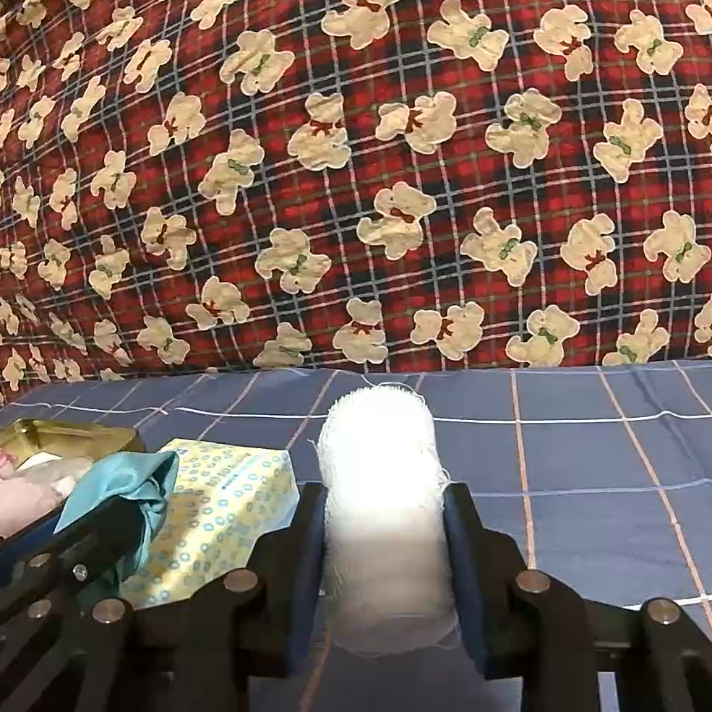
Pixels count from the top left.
1. Which is nearer to the camera, would you say: the white gauze roll or the teal cloth at 145,478?
the white gauze roll
2. Quick check: how far is the teal cloth at 145,478 from the white gauze roll at 386,564?
9.3 cm
3. How far is the blue checked cloth at 700,443 from where the picture was taken?
26.7 cm
4. Do you know how wide the white gauze roll is?
2.9 cm
